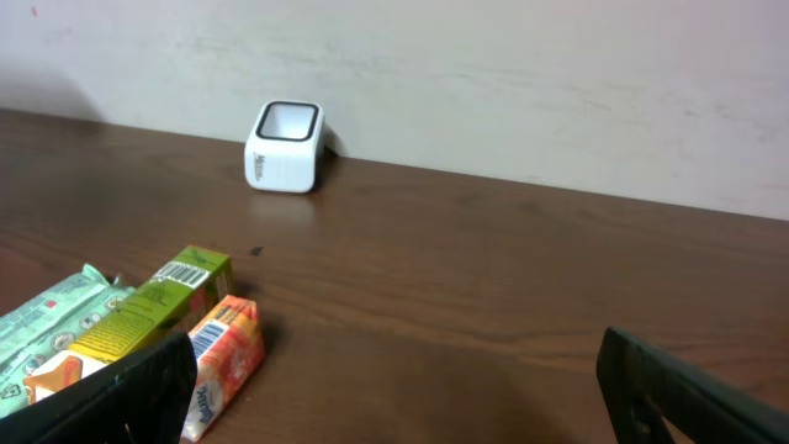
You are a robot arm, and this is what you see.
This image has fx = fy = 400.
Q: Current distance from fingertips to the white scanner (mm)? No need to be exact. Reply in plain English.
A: 428 millimeters.
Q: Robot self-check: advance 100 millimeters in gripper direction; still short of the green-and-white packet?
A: yes
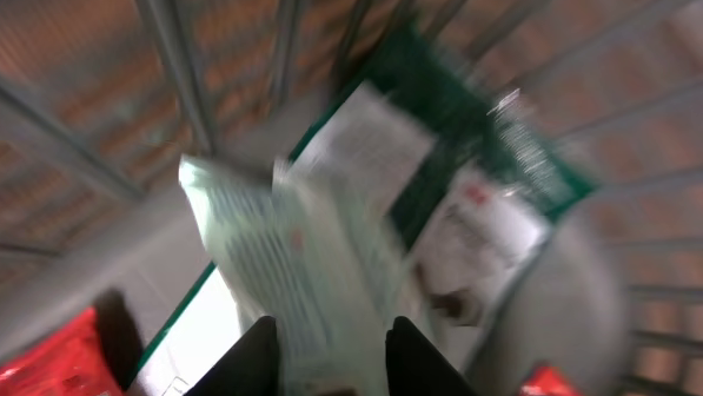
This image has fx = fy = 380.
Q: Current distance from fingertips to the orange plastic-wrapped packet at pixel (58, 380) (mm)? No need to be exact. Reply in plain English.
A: 102 millimeters.
